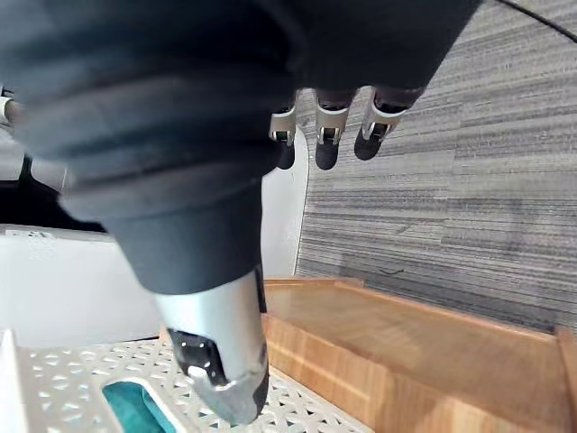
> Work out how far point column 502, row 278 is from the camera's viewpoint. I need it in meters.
Looks like 0.420 m.
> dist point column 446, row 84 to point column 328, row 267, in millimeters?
Around 446 mm, point to point.
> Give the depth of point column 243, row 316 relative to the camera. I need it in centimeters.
6.6 cm.
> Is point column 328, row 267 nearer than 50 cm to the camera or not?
No.
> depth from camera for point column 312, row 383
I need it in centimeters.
I'd say 19.7 cm.
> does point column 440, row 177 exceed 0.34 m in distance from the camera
Yes.
